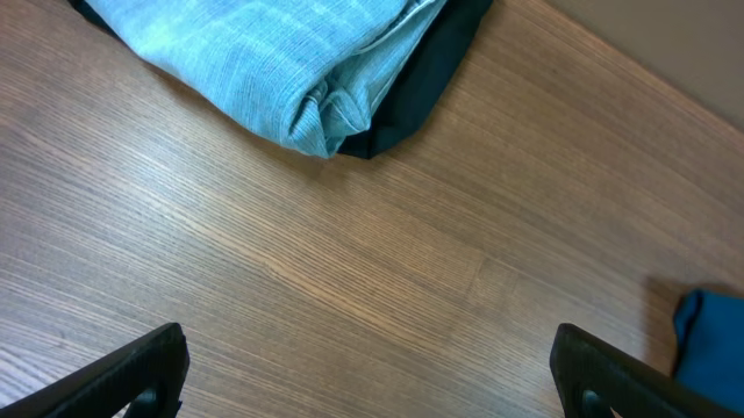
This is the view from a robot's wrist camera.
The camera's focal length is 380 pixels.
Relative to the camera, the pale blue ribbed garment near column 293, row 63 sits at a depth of 22.1 centimetres.
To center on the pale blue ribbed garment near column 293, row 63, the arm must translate left.
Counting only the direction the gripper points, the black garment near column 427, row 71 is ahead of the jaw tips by 25.9 centimetres.
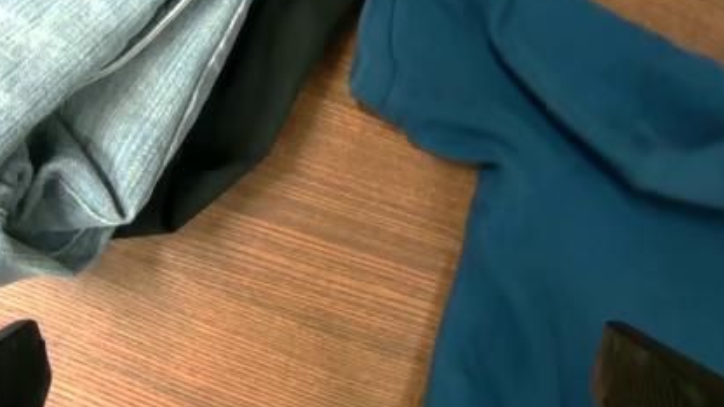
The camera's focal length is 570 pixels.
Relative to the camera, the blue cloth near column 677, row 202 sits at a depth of 29.4 centimetres.
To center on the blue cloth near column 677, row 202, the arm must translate right.
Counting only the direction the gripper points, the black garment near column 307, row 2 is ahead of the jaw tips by 18.7 centimetres.
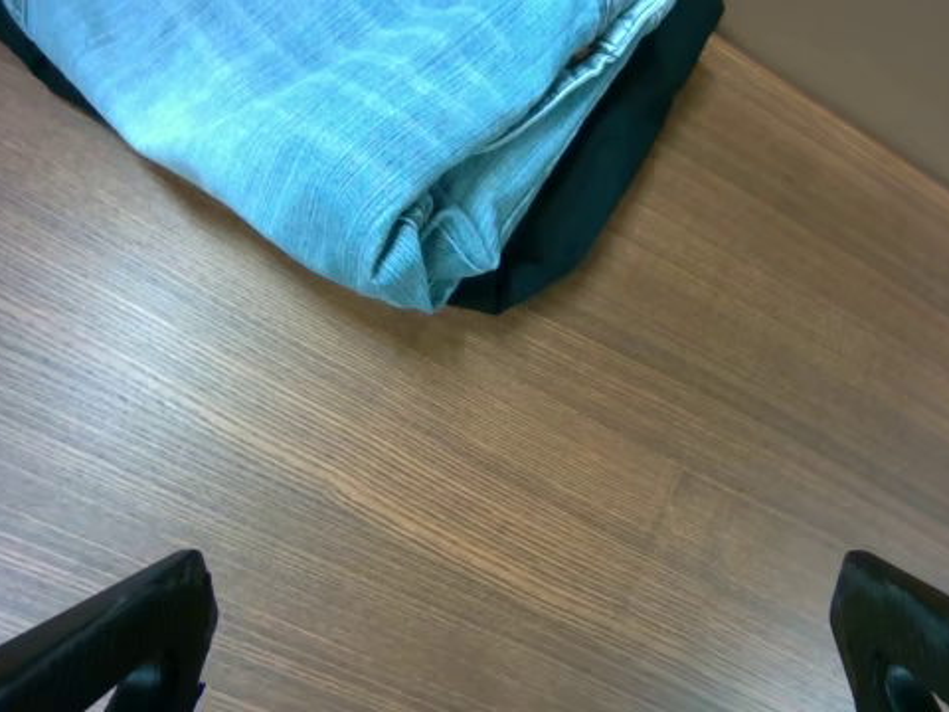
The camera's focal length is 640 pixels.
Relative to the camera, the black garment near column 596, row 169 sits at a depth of 34.1 centimetres.
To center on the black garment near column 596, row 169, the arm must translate right.
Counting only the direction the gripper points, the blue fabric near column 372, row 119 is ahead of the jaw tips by 19.6 centimetres.
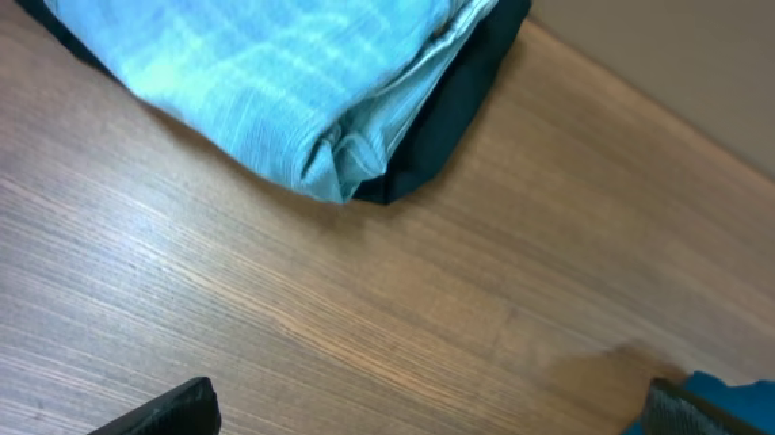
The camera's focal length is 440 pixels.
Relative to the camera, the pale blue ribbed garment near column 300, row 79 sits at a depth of 25.8 centimetres.
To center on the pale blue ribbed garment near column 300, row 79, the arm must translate left.
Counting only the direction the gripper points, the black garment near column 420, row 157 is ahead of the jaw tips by 27.0 centimetres.
